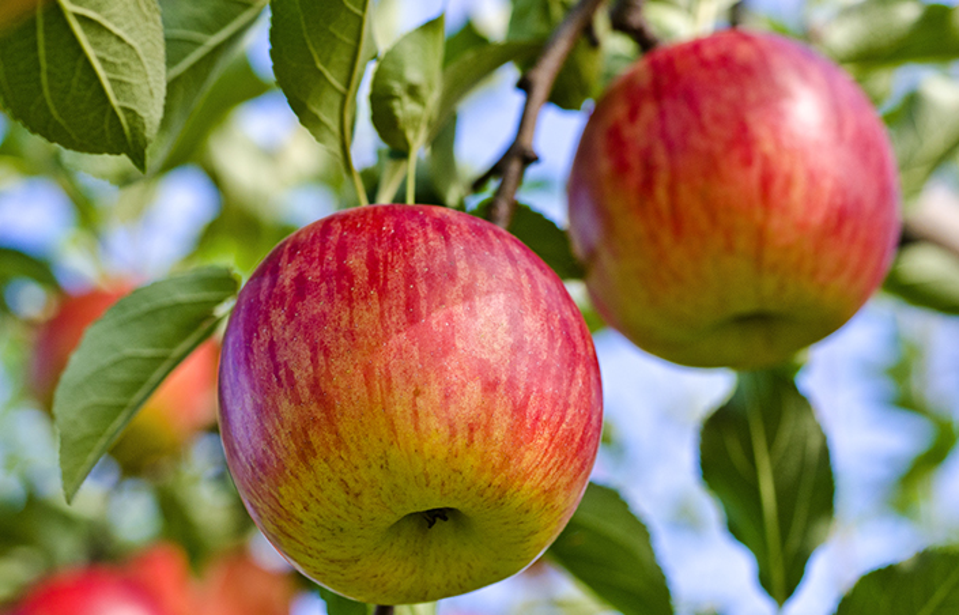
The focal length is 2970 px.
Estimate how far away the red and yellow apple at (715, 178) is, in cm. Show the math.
Opposite edges: (736, 29), (736, 370)
Actual span ≈ 8.9 cm
Span in the image = 370 - 29 = 341 px
Distance from the camera = focal length * actual span / span in the image = 2970 * 8.9 / 341 = 77.5 cm
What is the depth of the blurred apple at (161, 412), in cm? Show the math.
Opposite edges: (58, 305), (211, 424)
Actual span ≈ 6.3 cm
Span in the image = sqrt((211 - 58)^2 + (424 - 305)^2) = 194 px
Distance from the camera = focal length * actual span / span in the image = 2970 * 6.3 / 194 = 96.4 cm
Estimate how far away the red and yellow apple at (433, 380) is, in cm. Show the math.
Opposite edges: (409, 204), (409, 603)
Actual span ≈ 9.5 cm
Span in the image = 603 - 204 = 399 px
Distance from the camera = focal length * actual span / span in the image = 2970 * 9.5 / 399 = 70.7 cm
